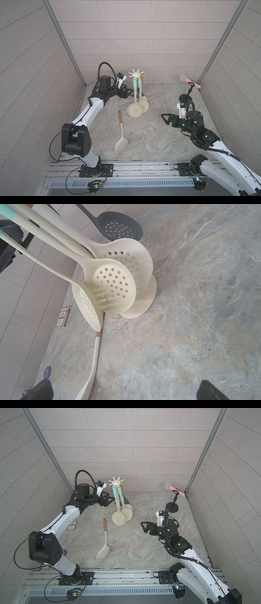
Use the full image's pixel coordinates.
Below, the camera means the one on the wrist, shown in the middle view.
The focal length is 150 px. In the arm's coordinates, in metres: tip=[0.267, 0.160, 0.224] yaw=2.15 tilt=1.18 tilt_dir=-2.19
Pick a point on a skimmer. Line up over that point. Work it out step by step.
Skimmer: at (95, 362)
Going straight down, the gripper lands at: (216, 398)
Offset right in the picture ≈ -0.293 m
Offset up in the picture ≈ 0.085 m
Picture right, in the arm's axes = (cos(yaw), sin(yaw)) = (cos(2.15), sin(2.15)) = (-0.547, 0.837)
Picture up, in the arm's axes = (-sin(yaw), cos(yaw)) = (-0.837, -0.547)
Move = offset right × picture right + offset up × picture up = -0.293 × (-0.547, 0.837) + 0.085 × (-0.837, -0.547) = (0.089, -0.292) m
Target = tip + move = (0.267, 0.160) + (0.089, -0.292) = (0.356, -0.132) m
Length of the move = √(0.089² + (-0.292)²) = 0.305 m
Lined up before the move (within 0.02 m)? 0.305 ≥ 0.02, so no
